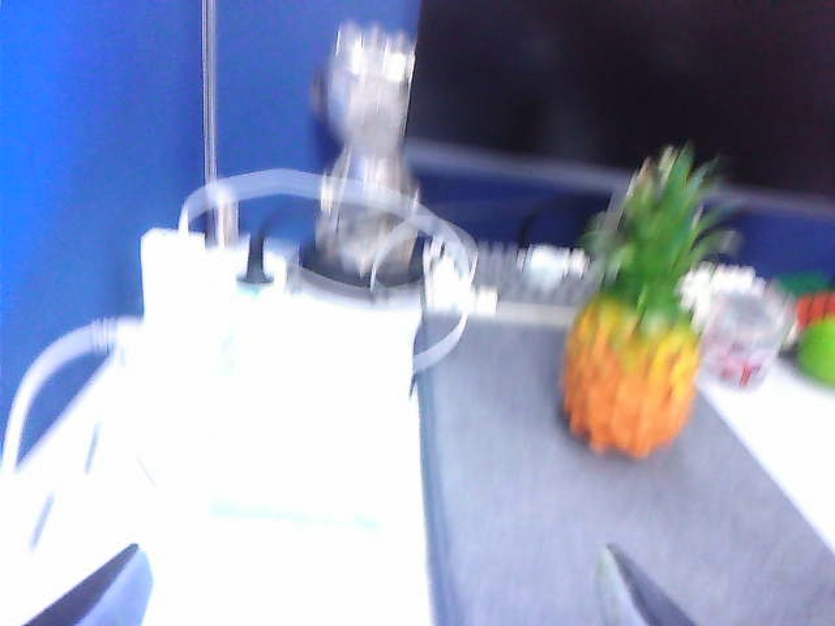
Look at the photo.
[INFO] the pineapple L/R: right
[INFO] the pineapple distance from viewpoint: 415 millimeters
